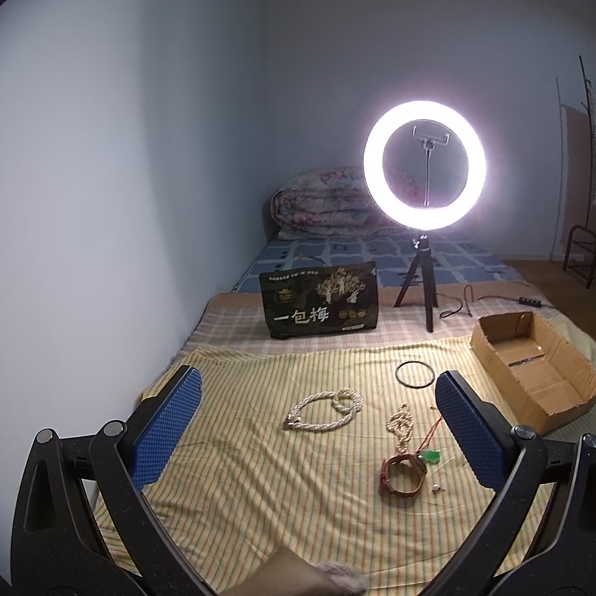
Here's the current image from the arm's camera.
<question>Order the black snack bag and the brown leather watch by distance to the camera: which is closest?</question>
<answer>the brown leather watch</answer>
<question>Quick check: width of the black snack bag?</question>
<answer>13.9 centimetres</answer>
<question>From end to end, how long is the black snack bag?</question>
<answer>23.4 centimetres</answer>
<question>How far is the yellow striped cloth from where the picture was taken?</question>
<answer>28.5 centimetres</answer>
